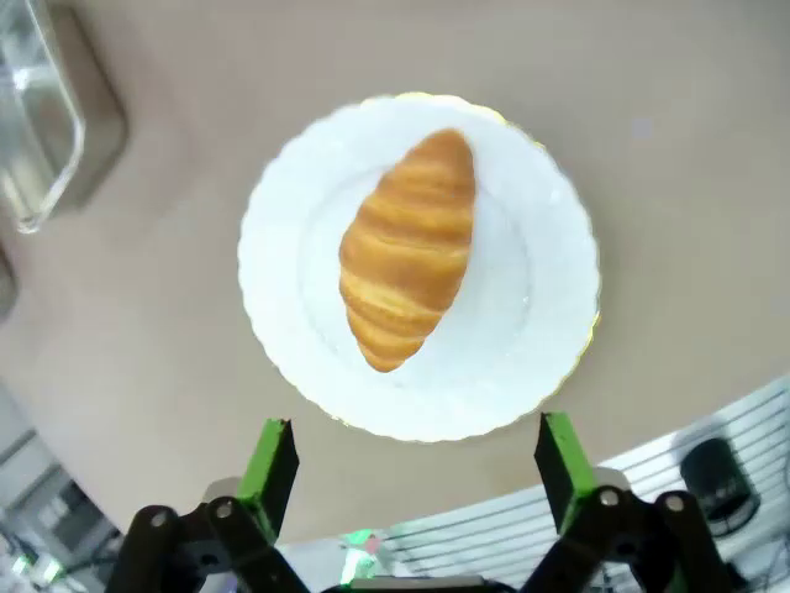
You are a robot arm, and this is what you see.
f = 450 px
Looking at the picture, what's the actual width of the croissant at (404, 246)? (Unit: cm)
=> 6.3 centimeters
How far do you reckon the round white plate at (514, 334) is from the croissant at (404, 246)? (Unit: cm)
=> 9.5 centimeters
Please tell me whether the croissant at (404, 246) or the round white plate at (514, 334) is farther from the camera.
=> the round white plate
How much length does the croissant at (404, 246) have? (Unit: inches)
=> 4.8 inches
